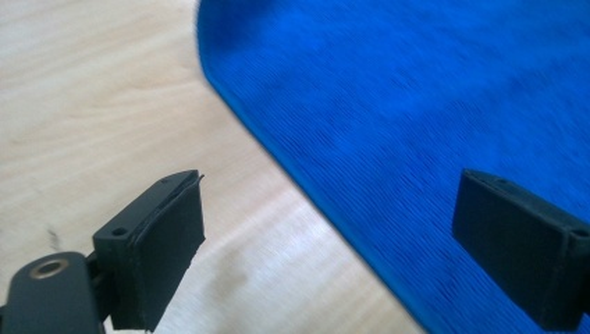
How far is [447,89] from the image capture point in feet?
0.580

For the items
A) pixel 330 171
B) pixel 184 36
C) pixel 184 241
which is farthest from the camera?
pixel 184 36

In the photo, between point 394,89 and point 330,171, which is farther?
point 394,89

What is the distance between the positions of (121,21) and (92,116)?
8.1cm

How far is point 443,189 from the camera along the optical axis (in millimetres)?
145

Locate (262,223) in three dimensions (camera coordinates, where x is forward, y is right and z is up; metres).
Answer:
(0.136, -0.014, -0.026)

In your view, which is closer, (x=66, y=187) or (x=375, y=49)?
(x=66, y=187)

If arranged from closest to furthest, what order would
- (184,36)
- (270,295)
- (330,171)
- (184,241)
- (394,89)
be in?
(184,241)
(270,295)
(330,171)
(394,89)
(184,36)

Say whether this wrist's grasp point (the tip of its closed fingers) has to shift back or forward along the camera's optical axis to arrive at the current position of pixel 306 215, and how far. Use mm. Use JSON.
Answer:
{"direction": "forward", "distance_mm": 26}

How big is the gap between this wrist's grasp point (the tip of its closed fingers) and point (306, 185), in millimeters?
33

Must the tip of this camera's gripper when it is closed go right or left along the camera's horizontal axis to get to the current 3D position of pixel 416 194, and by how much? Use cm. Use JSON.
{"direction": "right", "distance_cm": 4.8}

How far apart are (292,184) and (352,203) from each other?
0.098 ft

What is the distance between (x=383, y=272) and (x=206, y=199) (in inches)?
3.34

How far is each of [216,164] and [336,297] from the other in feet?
0.270

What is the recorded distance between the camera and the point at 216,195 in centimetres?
14.1

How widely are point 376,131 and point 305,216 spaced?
0.061 m

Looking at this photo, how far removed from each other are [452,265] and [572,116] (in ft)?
0.409

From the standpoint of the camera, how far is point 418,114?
16.7 centimetres

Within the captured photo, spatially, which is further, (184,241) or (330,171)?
(330,171)

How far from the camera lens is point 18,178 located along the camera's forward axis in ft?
0.462

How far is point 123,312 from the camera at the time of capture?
2.59 inches

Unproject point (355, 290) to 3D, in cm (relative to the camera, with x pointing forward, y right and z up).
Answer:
(12.4, 2.5, -5.1)

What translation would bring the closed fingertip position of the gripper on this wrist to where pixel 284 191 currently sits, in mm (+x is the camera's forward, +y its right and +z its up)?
(32, -15, -5)

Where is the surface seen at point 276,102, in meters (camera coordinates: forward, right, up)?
(0.168, -0.010, 0.036)

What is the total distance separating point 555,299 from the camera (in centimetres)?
6.5

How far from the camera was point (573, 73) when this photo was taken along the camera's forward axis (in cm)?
19.3

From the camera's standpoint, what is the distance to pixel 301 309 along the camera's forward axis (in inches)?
4.69
